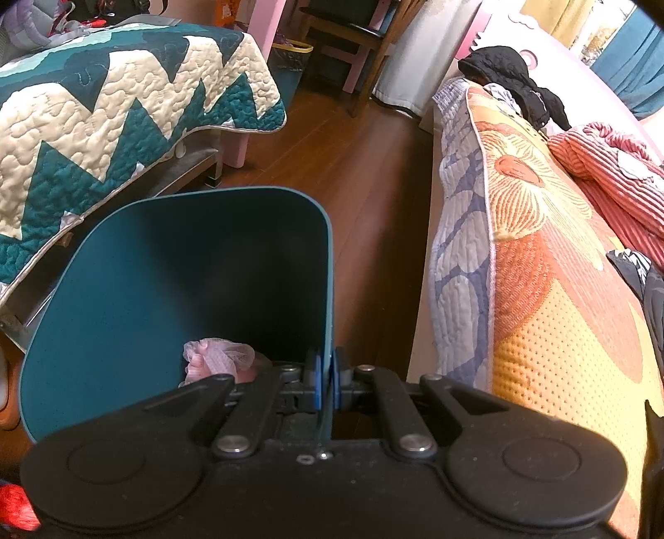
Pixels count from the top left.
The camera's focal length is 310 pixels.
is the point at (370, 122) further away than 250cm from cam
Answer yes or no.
no

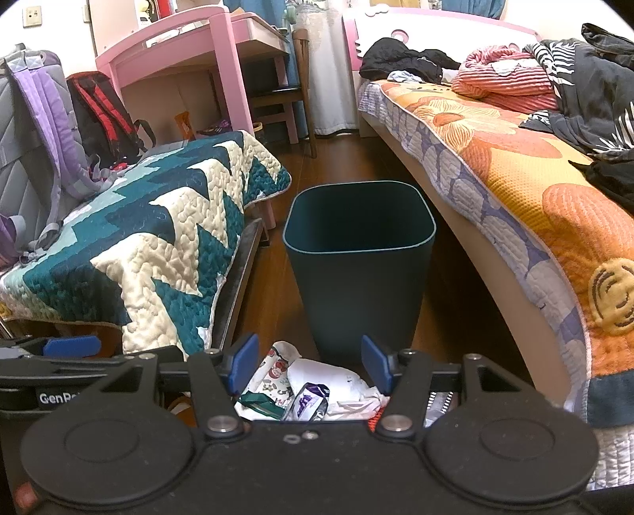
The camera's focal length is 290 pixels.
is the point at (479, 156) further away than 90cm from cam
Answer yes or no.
no

